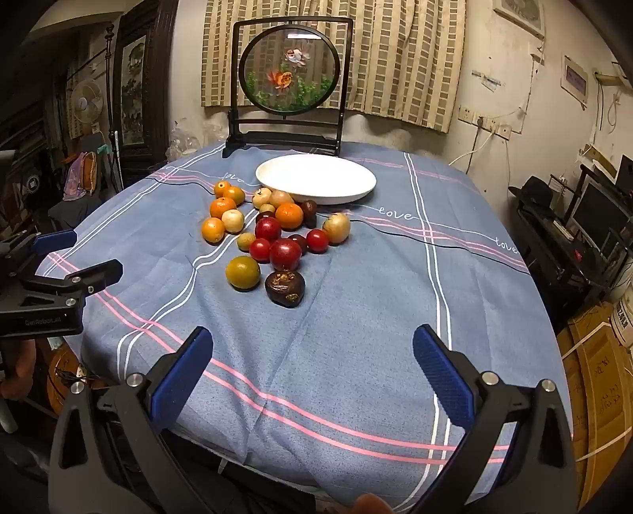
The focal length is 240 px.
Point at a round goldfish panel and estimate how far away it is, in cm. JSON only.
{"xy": [291, 71], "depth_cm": 55.0}
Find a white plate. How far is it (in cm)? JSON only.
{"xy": [317, 177], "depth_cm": 54.8}
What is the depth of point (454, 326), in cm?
24.5
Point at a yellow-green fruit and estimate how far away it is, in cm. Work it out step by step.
Pixel: (242, 272)
Endpoints: (243, 255), (243, 291)
Size in pixels = 291 - 255 = 36 px
Real size ~ 4.2 cm
Distance = focal length * real size / size in pixels = 240 * 4.2 / 36 = 28.0 cm
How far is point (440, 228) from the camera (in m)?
0.408
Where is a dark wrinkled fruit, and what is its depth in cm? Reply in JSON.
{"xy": [284, 288], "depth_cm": 26.0}
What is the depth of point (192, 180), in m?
0.502
